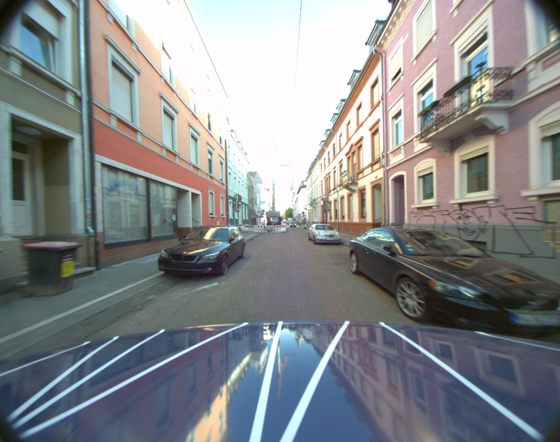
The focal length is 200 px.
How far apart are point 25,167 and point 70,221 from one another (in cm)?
179

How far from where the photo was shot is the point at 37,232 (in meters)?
5.37

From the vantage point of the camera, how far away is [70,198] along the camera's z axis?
17.8 feet

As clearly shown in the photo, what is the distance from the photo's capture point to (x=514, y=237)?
517 cm

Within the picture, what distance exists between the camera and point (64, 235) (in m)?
5.43

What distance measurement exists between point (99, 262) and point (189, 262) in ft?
11.0

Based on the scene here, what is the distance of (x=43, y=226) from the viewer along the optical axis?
5.44 meters

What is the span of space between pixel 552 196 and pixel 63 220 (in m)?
12.1

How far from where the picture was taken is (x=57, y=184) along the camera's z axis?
17.8ft

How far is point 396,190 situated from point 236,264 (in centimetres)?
959

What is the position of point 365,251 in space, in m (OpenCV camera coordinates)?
(2.07, 0.69, 4.79)

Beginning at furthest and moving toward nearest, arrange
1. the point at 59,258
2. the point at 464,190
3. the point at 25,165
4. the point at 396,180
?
the point at 396,180 > the point at 464,190 > the point at 25,165 > the point at 59,258

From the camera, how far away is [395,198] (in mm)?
11117

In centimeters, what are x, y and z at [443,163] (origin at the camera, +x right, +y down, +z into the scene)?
(611, -225, 741)

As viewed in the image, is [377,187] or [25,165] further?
[377,187]

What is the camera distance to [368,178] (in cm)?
1411

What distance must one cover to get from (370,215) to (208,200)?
1202cm

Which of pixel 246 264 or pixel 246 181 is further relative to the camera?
pixel 246 181

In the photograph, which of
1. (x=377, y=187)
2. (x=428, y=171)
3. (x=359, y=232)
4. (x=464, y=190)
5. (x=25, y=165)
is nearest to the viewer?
(x=25, y=165)

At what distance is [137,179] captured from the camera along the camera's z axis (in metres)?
7.87

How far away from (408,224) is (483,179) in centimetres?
338

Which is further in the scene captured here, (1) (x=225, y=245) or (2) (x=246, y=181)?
(2) (x=246, y=181)

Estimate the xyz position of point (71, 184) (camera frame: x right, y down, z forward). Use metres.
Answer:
(-5.75, -1.06, 5.40)
